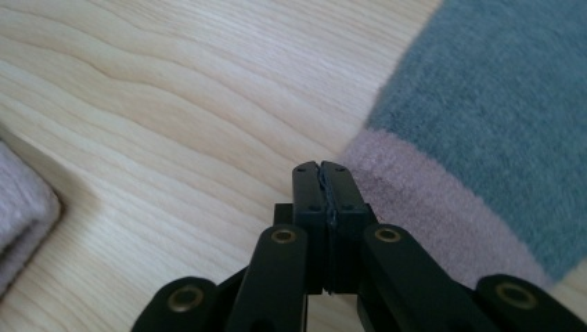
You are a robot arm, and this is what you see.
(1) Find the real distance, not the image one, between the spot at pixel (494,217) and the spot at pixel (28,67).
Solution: 0.209 metres
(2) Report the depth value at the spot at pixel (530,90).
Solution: 0.120 metres
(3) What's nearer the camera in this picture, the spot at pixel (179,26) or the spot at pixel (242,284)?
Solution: the spot at pixel (242,284)
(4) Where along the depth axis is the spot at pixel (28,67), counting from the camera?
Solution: 0.145 metres
